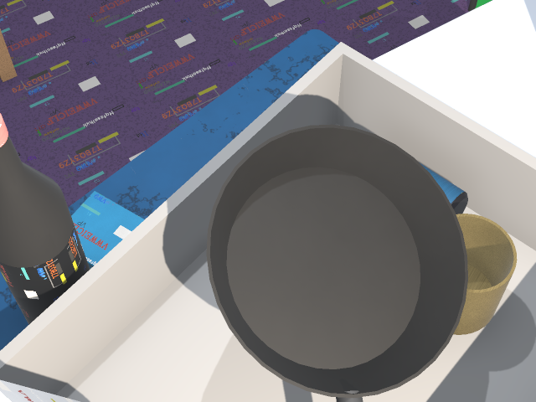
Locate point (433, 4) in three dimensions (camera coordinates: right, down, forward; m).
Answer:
(0.434, -0.516, 2.298)

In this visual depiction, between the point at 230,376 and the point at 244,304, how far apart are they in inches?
4.87

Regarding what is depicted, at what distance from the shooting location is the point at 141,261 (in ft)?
2.715

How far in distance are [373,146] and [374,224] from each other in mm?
73

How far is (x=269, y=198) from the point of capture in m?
0.793

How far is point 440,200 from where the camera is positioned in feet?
2.622

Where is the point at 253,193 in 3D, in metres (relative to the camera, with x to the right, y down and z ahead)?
(-0.013, -0.006, 0.790)

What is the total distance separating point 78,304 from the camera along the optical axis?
0.777 meters

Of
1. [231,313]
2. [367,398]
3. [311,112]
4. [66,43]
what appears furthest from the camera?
[66,43]

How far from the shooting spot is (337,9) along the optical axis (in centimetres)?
228.9

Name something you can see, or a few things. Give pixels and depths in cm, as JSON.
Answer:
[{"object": "pan", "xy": [337, 261], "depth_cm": 79.5}]

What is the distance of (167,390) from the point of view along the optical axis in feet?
2.768

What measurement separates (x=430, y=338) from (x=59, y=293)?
0.337 m

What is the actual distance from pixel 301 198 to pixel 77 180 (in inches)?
50.29

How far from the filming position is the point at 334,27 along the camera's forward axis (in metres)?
2.254

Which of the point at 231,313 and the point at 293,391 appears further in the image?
the point at 293,391

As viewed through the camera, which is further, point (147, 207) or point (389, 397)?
point (147, 207)

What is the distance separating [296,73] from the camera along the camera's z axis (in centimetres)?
107.3
